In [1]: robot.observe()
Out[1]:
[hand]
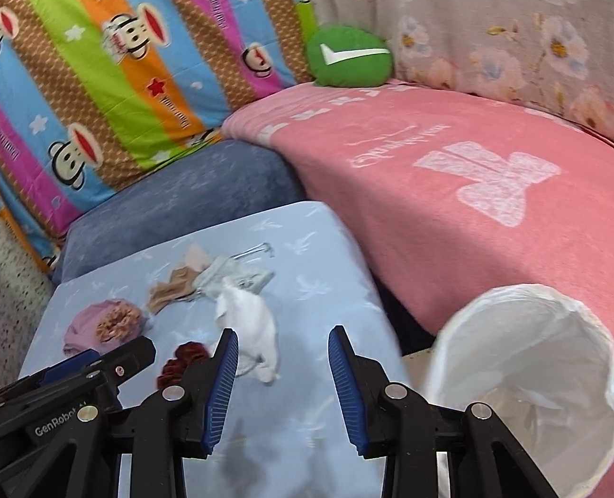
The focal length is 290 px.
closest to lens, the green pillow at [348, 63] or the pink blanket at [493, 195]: The pink blanket
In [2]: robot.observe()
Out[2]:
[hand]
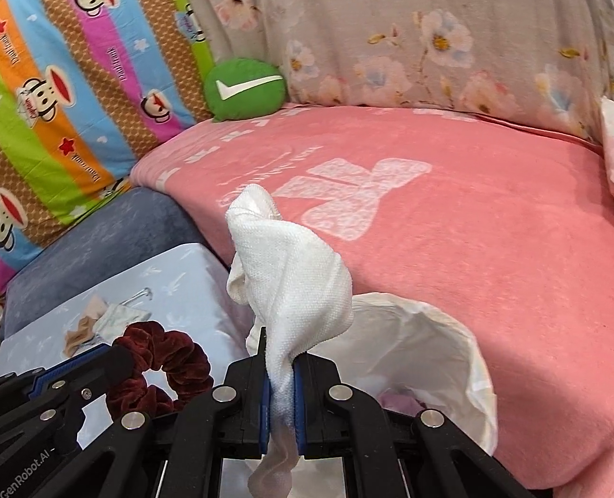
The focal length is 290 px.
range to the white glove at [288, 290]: 97 millimetres
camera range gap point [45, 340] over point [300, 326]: 316 millimetres
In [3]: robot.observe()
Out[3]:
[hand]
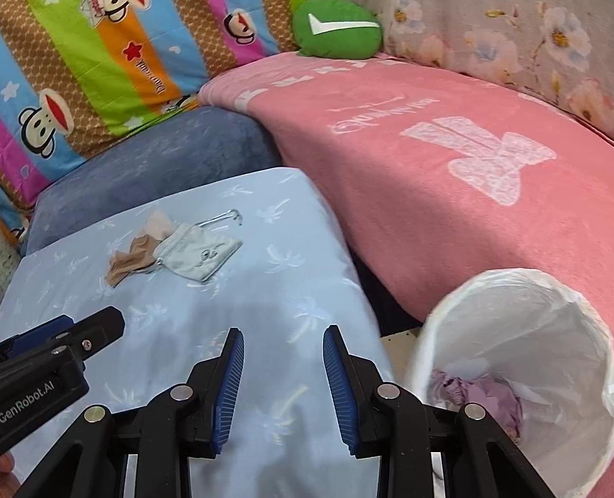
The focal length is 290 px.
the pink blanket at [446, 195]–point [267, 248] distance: 231 millimetres
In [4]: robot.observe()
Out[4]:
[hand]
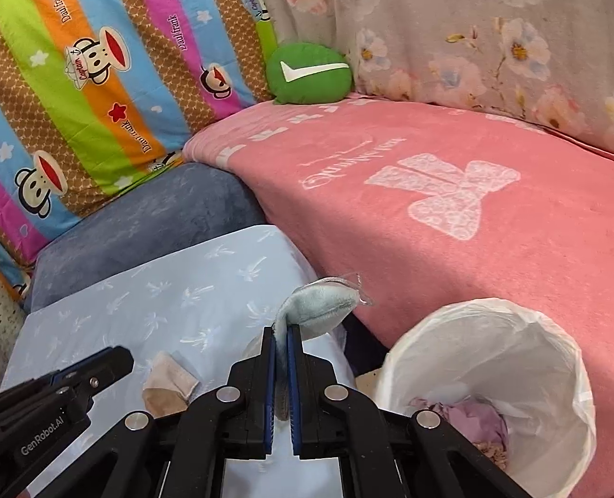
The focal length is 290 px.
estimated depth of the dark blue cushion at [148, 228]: 681 millimetres
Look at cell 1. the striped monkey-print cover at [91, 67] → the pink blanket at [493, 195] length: 1079 millimetres
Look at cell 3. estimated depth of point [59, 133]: 626 millimetres
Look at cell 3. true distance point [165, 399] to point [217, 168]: 695 millimetres
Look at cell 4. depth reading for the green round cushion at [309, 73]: 1040 millimetres
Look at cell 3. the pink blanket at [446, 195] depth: 331 millimetres
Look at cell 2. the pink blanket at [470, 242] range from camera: 350 millimetres
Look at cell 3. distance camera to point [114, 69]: 639 millimetres
